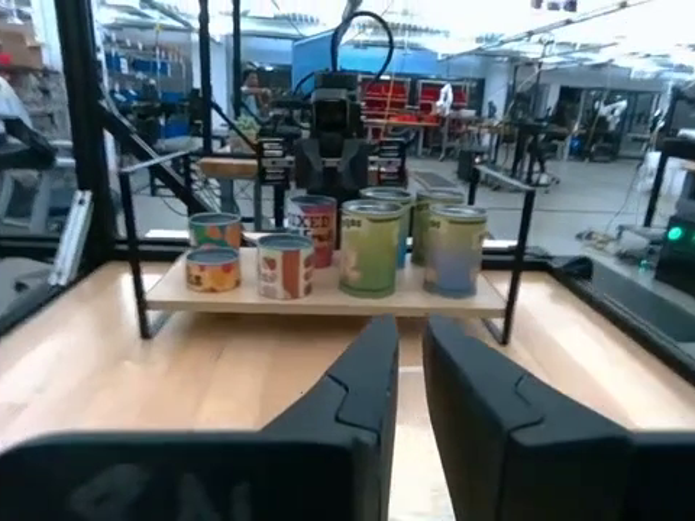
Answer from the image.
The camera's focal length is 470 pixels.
The estimated depth of the spot at pixel 294,295 from the camera is 52 centimetres.
The range from the camera to the spot at pixel 213,227 is 59 centimetres.
Of the spot at pixel 578,171 and the spot at pixel 203,306, the one sitting further away is the spot at pixel 578,171.
The camera sees the spot at pixel 309,143 at a depth of 57 centimetres.
The camera is separated from the spot at pixel 542,91 by 471 centimetres.
